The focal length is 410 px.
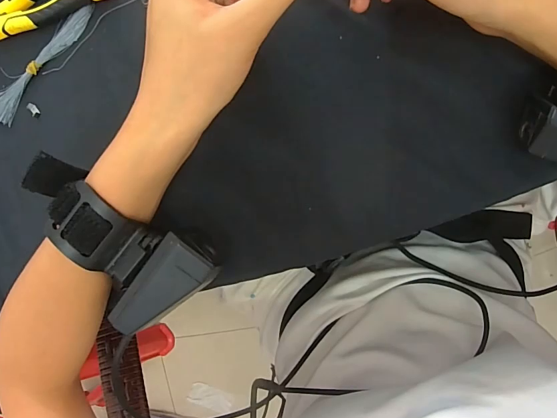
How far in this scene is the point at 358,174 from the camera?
0.225 meters

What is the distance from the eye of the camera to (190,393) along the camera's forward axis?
100.9 centimetres

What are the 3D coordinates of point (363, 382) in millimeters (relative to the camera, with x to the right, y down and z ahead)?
(72, 145, 315)

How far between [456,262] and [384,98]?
0.219 meters

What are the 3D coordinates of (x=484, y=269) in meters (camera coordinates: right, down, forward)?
(0.206, 0.064, 0.371)

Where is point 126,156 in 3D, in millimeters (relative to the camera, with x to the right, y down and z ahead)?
(-70, -24, 179)

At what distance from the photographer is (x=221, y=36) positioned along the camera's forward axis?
0.166m

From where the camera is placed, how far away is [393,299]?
35.9 cm

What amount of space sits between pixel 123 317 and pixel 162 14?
0.521ft

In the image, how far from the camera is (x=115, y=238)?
196mm

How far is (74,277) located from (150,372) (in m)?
0.965

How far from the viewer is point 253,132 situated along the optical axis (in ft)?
0.779

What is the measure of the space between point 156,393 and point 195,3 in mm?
1095

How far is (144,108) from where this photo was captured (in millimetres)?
176

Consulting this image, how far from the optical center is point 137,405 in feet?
1.034

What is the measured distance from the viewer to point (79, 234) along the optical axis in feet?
0.599
